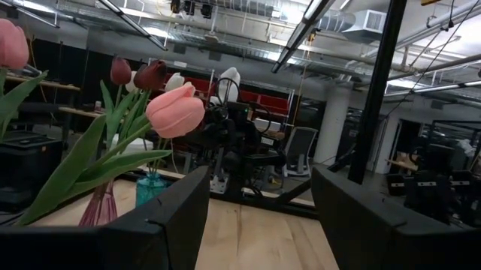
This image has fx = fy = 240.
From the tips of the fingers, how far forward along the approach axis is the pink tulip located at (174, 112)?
roughly 0.087 m
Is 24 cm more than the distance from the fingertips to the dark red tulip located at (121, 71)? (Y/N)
N
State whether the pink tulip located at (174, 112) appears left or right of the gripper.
left
